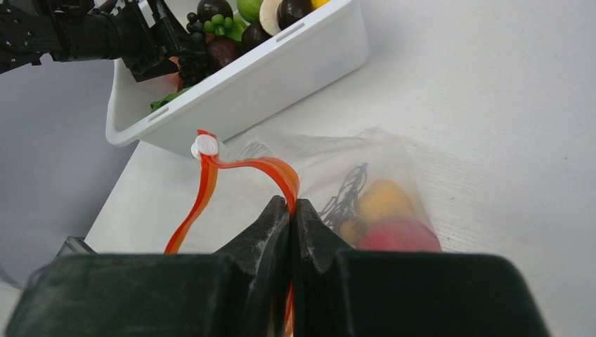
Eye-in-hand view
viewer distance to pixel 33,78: 20.7 in
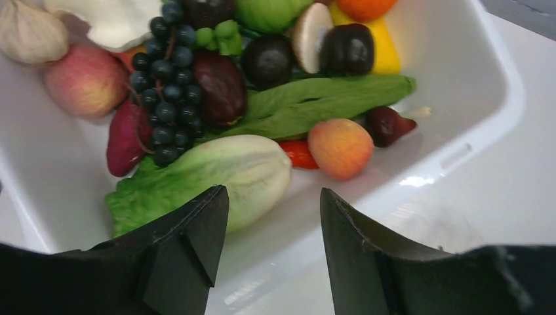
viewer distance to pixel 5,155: 7.1 in
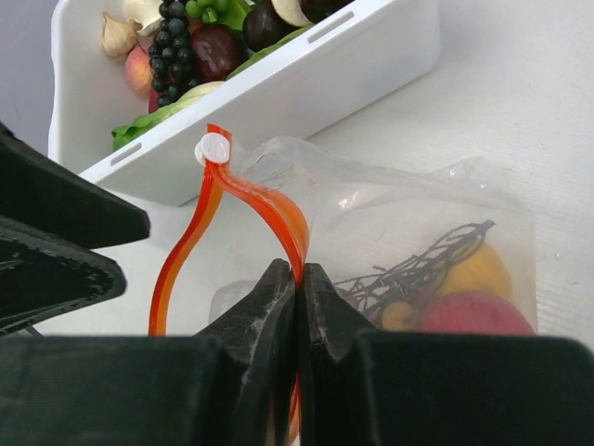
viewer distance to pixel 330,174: 16.6 in
